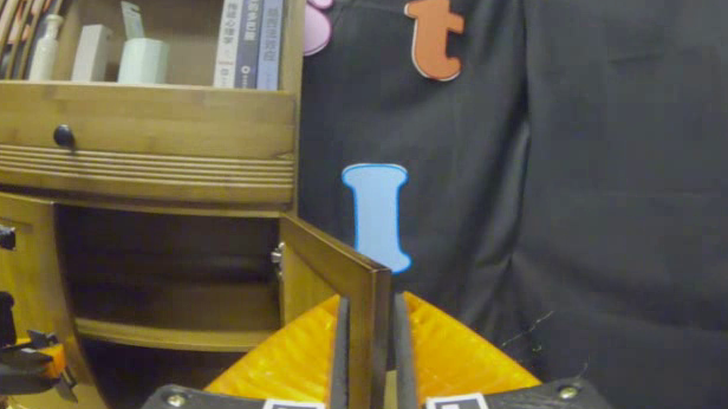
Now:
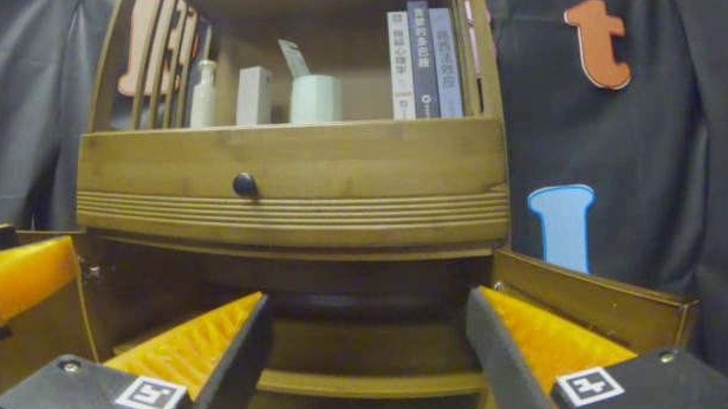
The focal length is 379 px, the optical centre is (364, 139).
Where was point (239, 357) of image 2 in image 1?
on the gripper
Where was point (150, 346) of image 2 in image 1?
moved
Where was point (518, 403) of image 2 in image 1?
on the gripper
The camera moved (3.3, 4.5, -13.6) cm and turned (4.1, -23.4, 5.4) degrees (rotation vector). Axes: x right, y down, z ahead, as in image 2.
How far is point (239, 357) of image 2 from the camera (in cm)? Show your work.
Same point in image 1: it moves with the camera, so can't triangulate
Depth by eye: about 9.3 cm
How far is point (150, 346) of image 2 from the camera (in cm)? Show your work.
Same point in image 1: it moved, so can't triangulate
Depth by eye: about 8.4 cm
